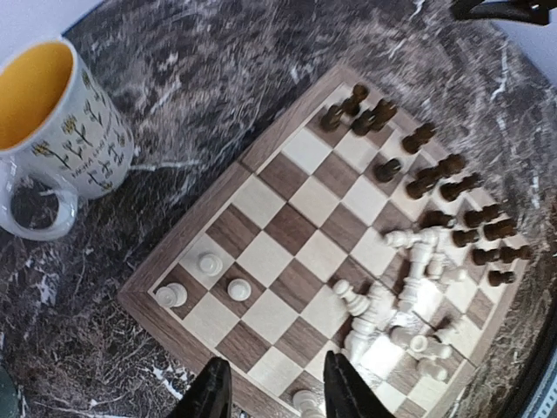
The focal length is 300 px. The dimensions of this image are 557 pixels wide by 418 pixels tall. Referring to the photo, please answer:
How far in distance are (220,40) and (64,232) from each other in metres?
0.244

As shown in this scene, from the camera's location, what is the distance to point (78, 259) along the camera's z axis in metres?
0.226

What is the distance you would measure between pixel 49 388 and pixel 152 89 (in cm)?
31.5

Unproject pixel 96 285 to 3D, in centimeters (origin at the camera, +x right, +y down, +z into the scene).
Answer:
(-15.2, 6.5, 22.3)

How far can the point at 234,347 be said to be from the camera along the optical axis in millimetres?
200

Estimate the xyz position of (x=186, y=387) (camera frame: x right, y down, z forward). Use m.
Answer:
(-0.070, 0.148, 0.212)

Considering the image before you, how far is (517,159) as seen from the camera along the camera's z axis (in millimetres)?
285

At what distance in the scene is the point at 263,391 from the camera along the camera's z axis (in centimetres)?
19.4

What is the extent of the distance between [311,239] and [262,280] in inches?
1.86

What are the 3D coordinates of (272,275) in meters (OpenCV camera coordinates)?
(0.001, 0.047, 0.212)

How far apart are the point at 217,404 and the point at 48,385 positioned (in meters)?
0.266

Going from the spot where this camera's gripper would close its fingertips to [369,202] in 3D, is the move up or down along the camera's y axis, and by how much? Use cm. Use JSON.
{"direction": "up", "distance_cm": 6.0}

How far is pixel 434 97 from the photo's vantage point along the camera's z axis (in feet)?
0.951

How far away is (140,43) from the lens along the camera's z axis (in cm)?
27.7

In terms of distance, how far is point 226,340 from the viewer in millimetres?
201

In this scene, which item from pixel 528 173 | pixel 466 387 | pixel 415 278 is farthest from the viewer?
pixel 528 173

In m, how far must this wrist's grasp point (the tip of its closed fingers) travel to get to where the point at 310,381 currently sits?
0.132

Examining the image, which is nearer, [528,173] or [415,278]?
[415,278]

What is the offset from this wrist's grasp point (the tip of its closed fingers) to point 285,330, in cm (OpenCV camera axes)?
(0.8, 3.3, 11.3)

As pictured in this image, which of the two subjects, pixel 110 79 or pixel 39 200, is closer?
pixel 39 200

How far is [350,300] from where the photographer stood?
0.664 ft

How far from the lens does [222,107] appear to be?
0.871 feet

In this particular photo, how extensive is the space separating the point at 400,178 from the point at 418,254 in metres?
0.067

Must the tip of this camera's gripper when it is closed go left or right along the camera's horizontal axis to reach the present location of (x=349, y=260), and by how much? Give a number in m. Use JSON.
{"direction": "right", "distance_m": 0.057}

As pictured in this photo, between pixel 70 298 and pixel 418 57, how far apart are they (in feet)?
1.484

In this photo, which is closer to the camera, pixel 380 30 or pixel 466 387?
pixel 466 387

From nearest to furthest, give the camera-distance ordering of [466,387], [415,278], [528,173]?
[415,278], [466,387], [528,173]
